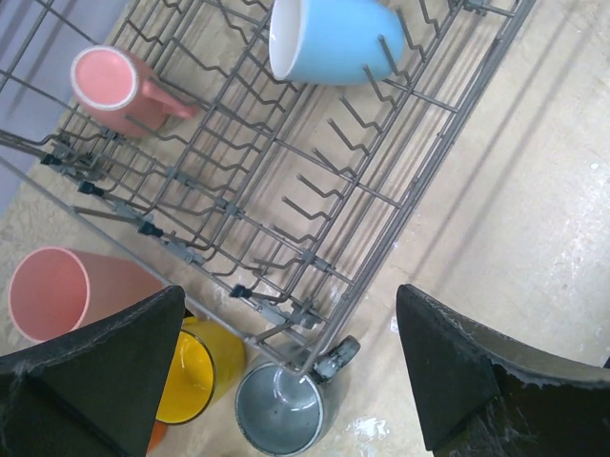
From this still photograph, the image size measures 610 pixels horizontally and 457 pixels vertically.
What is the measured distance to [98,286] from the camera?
33.4 centimetres

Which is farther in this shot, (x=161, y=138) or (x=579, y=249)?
(x=161, y=138)

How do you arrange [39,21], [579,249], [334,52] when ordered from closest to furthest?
[334,52], [579,249], [39,21]

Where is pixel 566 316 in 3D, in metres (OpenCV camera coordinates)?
(0.251, 0.083, 0.358)

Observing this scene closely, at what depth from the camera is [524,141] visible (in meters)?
0.383

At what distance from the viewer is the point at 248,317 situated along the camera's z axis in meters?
0.422

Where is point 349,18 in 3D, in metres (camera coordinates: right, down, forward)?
(0.032, -0.170, 0.293)

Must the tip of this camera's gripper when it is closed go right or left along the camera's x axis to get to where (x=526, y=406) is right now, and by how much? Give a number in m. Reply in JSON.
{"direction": "right", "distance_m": 0.045}

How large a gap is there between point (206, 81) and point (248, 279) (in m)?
0.255

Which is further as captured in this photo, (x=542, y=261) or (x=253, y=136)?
(x=253, y=136)

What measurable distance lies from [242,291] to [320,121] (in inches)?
8.75

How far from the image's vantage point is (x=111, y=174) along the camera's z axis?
18.58 inches

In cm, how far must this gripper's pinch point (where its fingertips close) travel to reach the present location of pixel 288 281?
25.3

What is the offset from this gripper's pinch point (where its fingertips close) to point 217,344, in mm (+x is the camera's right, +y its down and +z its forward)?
(-82, 85, 213)

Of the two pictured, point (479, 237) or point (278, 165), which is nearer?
point (479, 237)

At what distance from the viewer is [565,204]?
0.368 metres

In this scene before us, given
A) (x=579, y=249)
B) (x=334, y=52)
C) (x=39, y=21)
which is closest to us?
(x=334, y=52)

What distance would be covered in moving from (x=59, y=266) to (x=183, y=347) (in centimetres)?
15.6

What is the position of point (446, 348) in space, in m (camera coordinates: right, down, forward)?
(0.036, 0.031, 0.096)

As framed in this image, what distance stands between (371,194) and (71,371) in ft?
1.178

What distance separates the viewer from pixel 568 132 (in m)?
0.375

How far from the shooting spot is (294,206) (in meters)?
0.422

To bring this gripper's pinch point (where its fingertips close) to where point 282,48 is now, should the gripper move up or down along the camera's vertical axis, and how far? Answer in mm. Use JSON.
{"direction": "up", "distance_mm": 190}

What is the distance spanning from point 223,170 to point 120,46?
24.1 centimetres

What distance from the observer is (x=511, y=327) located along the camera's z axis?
367mm

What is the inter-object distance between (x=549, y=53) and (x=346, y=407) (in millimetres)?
431

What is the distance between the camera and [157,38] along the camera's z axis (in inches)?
19.11
